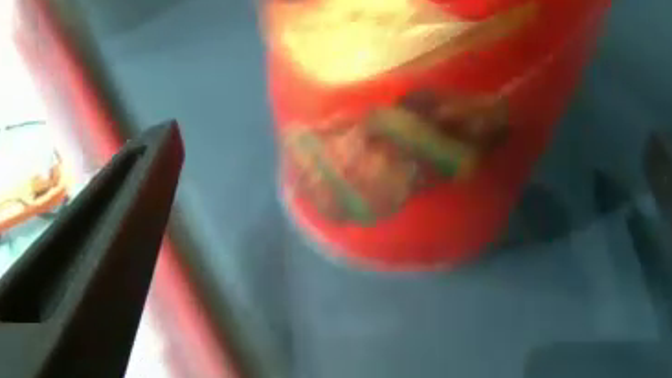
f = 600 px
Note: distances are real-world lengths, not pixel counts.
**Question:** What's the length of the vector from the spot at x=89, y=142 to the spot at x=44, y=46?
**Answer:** 5.0 cm

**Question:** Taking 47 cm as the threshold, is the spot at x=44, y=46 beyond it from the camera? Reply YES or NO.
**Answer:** NO

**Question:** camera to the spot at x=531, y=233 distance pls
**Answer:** 19.2 cm

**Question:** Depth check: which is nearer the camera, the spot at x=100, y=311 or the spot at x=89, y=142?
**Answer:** the spot at x=100, y=311

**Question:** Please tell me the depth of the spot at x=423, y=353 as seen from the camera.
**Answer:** 17.5 cm

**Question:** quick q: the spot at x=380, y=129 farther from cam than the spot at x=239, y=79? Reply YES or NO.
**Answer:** NO

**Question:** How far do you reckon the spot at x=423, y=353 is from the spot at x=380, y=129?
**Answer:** 7.7 cm

